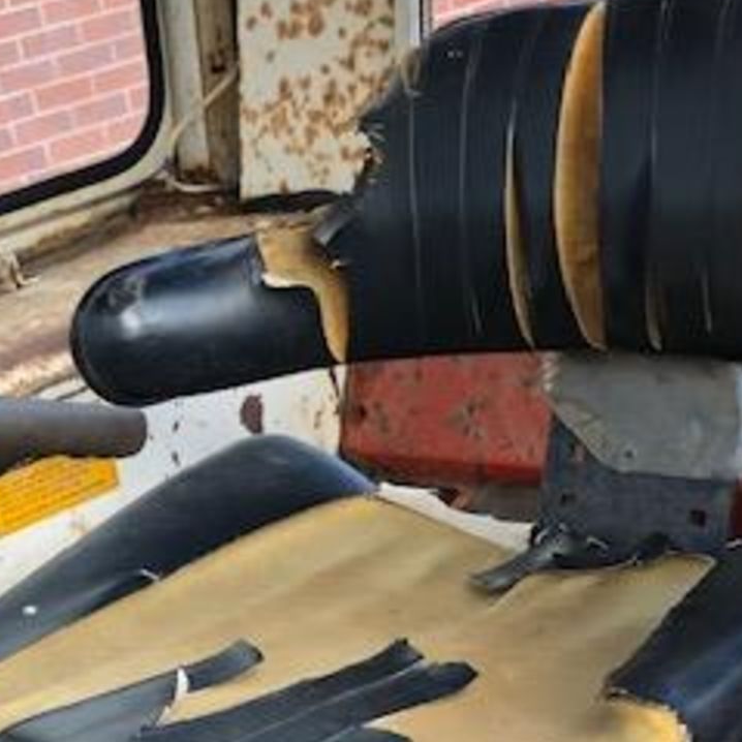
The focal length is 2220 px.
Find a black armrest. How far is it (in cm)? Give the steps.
Location: (192, 326)
Edge pixels: (71, 337), (317, 312)
Size in pixels = √((317 - 71)² + (337 - 312)²) = 247 px
Real size ≈ 14.8 cm
Depth = focal length × real size / size in pixels = 2220 × 14.8 / 247 = 133.0 cm
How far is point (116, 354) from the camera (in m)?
1.315
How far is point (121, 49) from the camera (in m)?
1.756
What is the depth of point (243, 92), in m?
1.762
